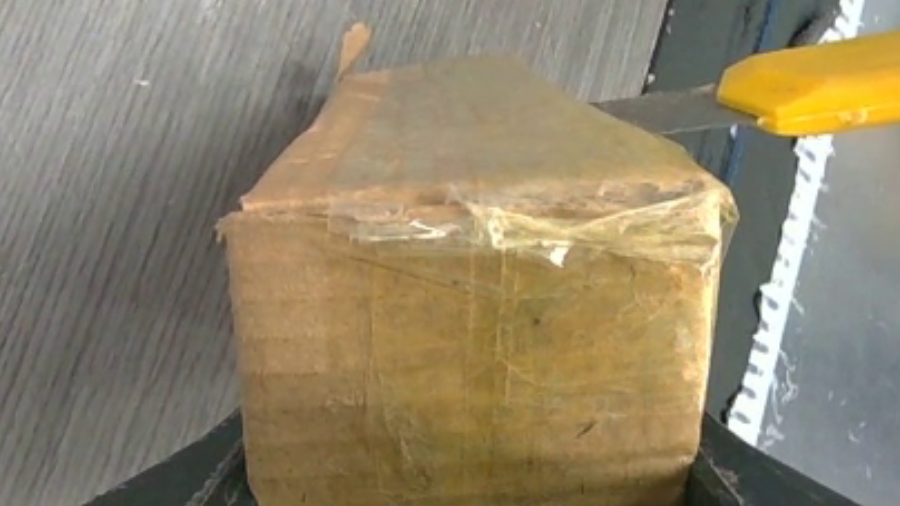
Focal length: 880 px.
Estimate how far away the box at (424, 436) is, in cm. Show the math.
Physical span: about 4.9 cm
Endpoints: (246, 436), (698, 436)
Span in pixels = 698 - 246 = 452 px
Distance = focal length * physical span / span in pixels = 880 * 4.9 / 452 = 9.5 cm
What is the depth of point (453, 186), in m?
0.088
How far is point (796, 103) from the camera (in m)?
0.120
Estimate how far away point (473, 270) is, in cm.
8.8
